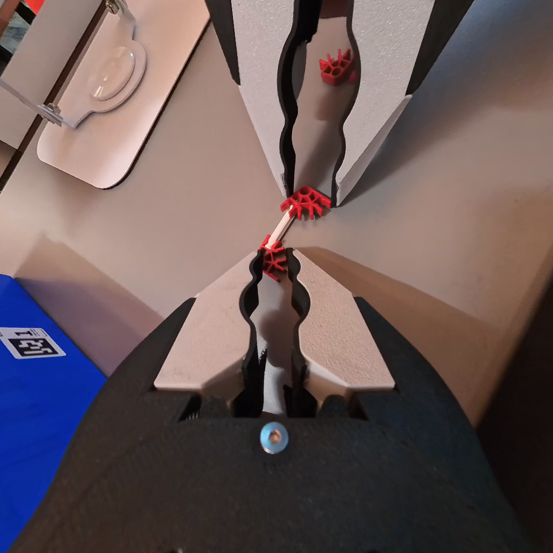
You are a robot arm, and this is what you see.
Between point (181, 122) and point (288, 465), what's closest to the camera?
Point (288, 465).
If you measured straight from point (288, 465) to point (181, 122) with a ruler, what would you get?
~25.8 centimetres.
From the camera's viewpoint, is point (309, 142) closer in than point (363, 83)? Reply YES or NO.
NO.
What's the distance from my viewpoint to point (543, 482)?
~8.7 centimetres.
